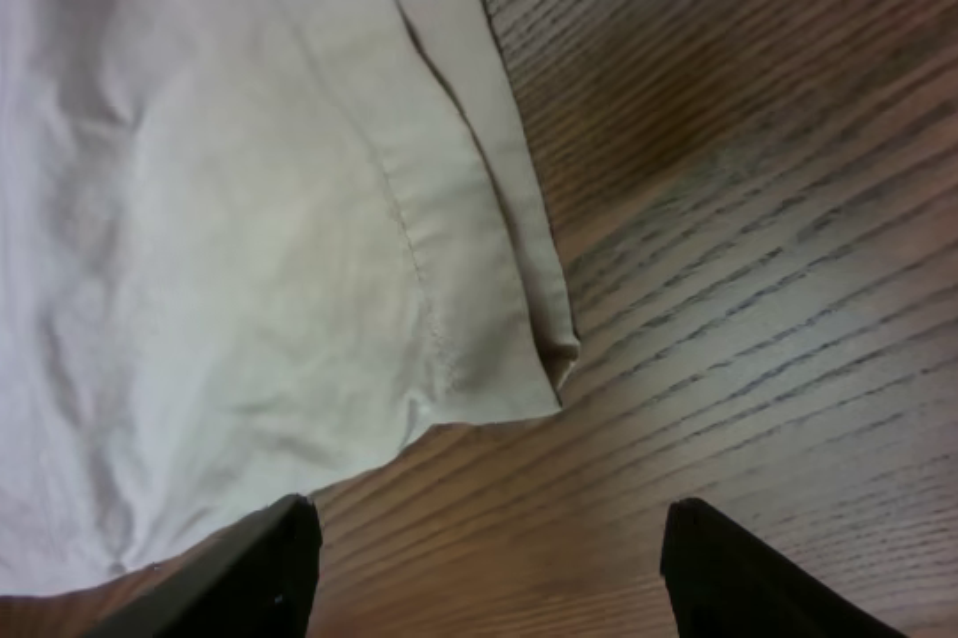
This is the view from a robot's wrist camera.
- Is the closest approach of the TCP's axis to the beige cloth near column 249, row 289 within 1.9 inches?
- No
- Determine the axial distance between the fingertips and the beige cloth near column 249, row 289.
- 96 millimeters
